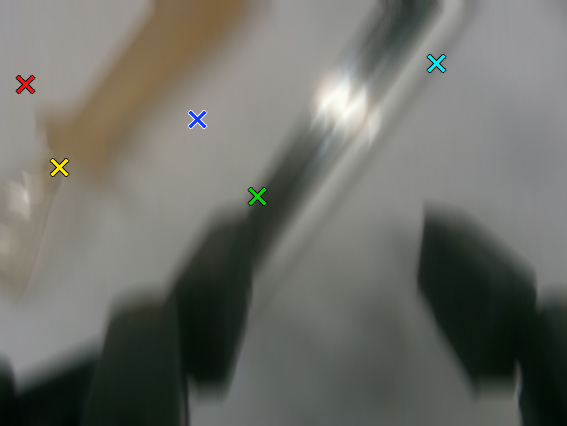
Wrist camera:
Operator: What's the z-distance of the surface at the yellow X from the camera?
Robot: 4.8 in
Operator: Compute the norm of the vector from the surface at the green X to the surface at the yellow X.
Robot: 2.5 in
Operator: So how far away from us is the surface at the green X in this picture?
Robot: 4.7 in
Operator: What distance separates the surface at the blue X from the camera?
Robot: 4.8 in
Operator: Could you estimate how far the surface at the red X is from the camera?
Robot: 5.1 in
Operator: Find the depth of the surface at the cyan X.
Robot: 4.6 in
